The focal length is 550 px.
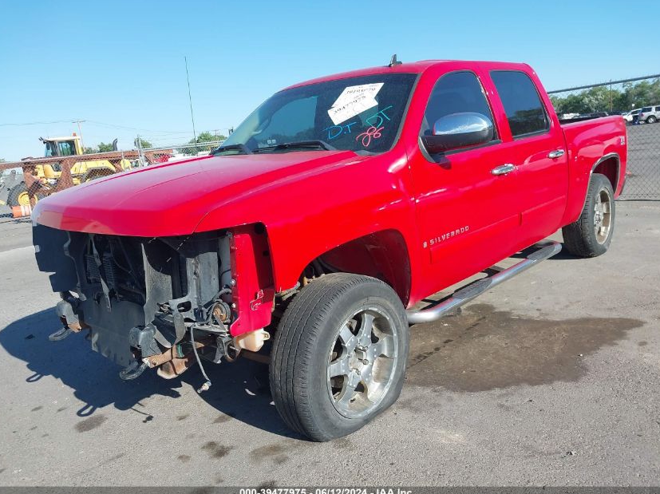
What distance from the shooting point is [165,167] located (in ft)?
12.1

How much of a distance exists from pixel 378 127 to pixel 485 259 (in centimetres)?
132

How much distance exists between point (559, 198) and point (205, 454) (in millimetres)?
3551

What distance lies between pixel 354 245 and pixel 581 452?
1643 mm

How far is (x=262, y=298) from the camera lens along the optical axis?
2682mm

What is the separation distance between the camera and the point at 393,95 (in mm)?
3612

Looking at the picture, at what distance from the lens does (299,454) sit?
285 centimetres

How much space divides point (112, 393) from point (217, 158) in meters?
1.78

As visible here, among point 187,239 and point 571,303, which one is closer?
point 187,239

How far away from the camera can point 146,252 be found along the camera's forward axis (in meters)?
2.68

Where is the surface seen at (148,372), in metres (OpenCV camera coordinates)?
(-1.36, 0.94, 4.13)

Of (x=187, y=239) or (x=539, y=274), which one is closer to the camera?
(x=187, y=239)

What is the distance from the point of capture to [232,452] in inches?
115

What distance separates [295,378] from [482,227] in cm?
186

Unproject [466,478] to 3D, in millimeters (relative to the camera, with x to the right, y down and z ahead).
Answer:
(628, 1065, 2541)

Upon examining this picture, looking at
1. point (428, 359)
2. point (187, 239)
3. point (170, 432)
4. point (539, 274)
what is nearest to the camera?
point (187, 239)

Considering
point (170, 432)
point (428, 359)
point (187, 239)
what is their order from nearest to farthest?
point (187, 239), point (170, 432), point (428, 359)

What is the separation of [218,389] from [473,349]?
182 cm

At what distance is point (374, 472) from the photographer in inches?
104

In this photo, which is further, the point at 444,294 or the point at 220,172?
the point at 444,294

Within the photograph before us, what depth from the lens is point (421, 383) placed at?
353 cm

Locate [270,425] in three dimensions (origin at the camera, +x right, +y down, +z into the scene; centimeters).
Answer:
(-34, 103, 317)

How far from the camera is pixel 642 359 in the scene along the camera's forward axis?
11.8ft
